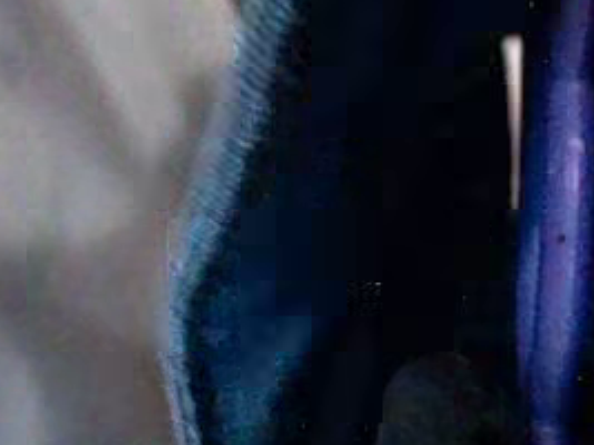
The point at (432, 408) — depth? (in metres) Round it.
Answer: 0.07 metres
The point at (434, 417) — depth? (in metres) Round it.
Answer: 0.07 metres
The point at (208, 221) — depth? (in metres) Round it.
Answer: 0.08 metres
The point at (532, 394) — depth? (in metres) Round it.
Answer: 0.07 metres
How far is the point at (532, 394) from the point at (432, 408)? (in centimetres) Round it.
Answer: 1 centimetre
